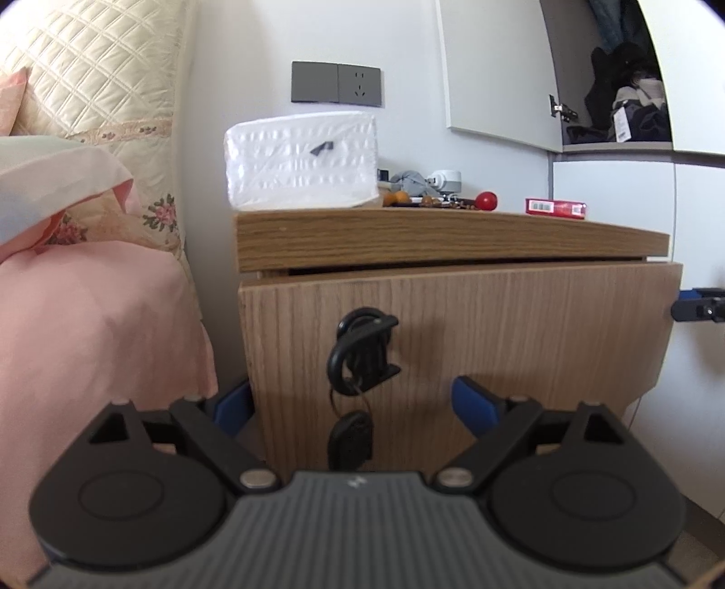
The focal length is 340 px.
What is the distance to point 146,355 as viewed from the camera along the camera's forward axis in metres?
0.198

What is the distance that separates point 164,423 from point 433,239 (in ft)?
0.444

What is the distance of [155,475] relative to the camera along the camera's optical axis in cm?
5.2

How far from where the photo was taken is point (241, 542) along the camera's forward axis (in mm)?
41

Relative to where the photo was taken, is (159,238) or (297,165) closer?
(297,165)

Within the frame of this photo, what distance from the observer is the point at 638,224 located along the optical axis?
1.639 feet

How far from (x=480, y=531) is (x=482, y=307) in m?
0.110

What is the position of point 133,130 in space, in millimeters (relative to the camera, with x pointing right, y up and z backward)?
(-304, 230, -331)

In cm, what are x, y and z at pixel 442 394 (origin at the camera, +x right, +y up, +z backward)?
(3.8, -4.3, -14.6)

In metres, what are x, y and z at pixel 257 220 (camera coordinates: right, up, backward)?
(-0.042, 0.033, -0.131)

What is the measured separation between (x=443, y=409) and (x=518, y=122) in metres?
0.746

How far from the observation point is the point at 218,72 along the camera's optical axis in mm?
453

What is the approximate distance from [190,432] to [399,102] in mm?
666

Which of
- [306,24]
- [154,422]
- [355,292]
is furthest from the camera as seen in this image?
[306,24]

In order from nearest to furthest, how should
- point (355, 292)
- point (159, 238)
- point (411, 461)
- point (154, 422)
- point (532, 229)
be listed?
point (154, 422) → point (355, 292) → point (411, 461) → point (532, 229) → point (159, 238)

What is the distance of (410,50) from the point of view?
21.39 inches

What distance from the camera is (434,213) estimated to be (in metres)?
0.152

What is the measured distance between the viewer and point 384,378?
0.126 meters

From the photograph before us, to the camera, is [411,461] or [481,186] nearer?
[411,461]

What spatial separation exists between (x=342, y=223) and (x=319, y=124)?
75 mm

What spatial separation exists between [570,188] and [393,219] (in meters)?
0.759

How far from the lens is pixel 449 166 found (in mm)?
638

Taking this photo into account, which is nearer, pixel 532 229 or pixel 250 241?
pixel 250 241
